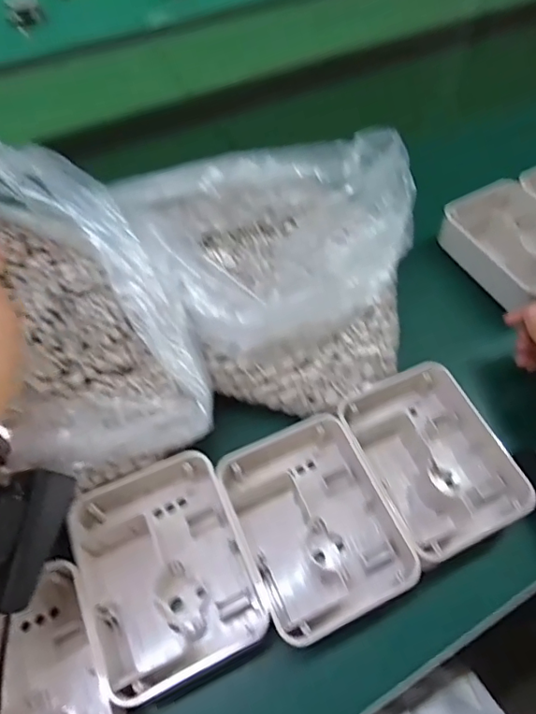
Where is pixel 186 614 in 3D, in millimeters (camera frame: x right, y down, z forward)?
(-52, 169, 361)

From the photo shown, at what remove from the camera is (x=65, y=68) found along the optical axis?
2.565 feet

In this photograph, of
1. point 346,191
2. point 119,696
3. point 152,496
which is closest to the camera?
point 119,696

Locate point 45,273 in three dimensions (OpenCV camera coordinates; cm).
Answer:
(-17.4, -6.7, 42.6)

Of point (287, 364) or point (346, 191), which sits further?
point (346, 191)

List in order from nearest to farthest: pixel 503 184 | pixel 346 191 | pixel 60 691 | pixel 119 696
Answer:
pixel 119 696 < pixel 60 691 < pixel 346 191 < pixel 503 184

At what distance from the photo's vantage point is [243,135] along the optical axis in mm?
823

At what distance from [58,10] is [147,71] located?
0.151m

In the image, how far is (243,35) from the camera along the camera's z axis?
802 millimetres

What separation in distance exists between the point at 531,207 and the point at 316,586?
418 mm

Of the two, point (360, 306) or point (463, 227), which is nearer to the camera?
point (360, 306)

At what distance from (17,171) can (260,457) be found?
0.862ft

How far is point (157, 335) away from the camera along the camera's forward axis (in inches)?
14.60

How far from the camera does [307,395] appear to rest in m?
0.411

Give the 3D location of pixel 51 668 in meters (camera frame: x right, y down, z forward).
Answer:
(-0.134, 0.194, 0.349)

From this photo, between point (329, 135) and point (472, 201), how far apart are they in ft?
1.176

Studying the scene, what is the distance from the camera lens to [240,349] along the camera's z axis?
388mm

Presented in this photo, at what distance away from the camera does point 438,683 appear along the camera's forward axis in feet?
1.448

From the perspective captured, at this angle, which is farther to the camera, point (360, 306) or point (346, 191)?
point (346, 191)

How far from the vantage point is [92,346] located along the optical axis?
0.397 meters

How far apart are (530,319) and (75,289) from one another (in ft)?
1.184

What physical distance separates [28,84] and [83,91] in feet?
0.243

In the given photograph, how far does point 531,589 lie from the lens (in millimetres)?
375
